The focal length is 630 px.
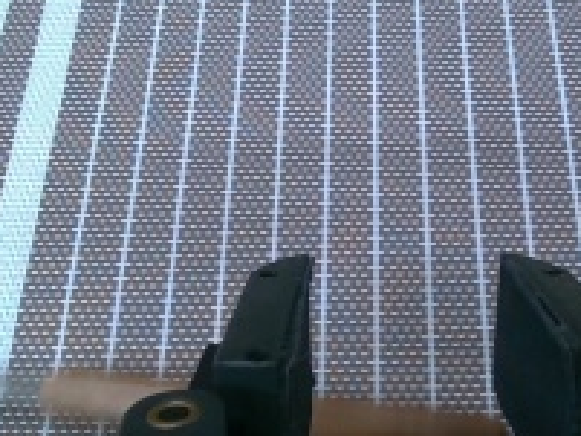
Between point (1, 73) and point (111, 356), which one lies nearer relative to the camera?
point (111, 356)

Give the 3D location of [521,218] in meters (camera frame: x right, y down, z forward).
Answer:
(0.059, 0.000, 0.155)

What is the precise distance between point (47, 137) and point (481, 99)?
0.396 ft

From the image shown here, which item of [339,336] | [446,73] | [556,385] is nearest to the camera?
[556,385]

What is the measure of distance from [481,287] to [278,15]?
10.1cm

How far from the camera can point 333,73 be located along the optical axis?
0.593ft

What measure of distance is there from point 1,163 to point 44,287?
4.1 centimetres

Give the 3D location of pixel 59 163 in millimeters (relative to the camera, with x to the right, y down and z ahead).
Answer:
(-62, -14, 179)

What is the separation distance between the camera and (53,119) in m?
0.186

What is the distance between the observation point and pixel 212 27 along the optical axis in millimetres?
194

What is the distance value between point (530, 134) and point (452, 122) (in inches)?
0.83

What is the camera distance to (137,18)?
0.198 m

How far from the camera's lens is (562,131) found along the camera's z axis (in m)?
0.164

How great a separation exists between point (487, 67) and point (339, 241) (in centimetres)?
6.7

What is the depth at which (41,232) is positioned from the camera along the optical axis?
17.1 centimetres

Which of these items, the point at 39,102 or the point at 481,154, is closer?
the point at 481,154

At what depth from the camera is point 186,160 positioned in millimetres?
175

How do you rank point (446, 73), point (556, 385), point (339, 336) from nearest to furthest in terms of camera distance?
1. point (556, 385)
2. point (339, 336)
3. point (446, 73)

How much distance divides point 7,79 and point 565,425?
0.180 meters

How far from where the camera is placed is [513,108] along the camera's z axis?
169 mm

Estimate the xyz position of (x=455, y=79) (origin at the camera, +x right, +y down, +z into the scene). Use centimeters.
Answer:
(4.7, -3.9, 17.5)

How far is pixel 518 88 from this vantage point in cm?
17.2
